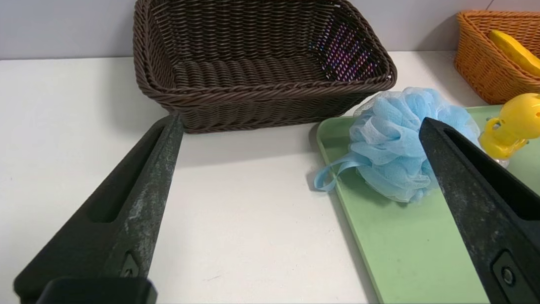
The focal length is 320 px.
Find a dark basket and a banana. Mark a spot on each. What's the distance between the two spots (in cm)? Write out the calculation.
Dark basket: at (257, 59), depth ~ 50.0 cm
Banana: at (512, 46), depth ~ 55.9 cm
Offset across the image ~ 45.0 cm
Depth offset = 55.9 - 50.0 = 5.9 cm
Straight-line distance = sqrt(offset across the image**2 + depth offset**2) = sqrt(45.0**2 + 5.9**2) = 45.4 cm
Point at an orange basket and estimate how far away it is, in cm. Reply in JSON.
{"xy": [497, 79], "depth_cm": 49.3}
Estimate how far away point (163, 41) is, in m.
0.43
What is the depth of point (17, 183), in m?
0.33
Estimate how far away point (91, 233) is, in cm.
7.0
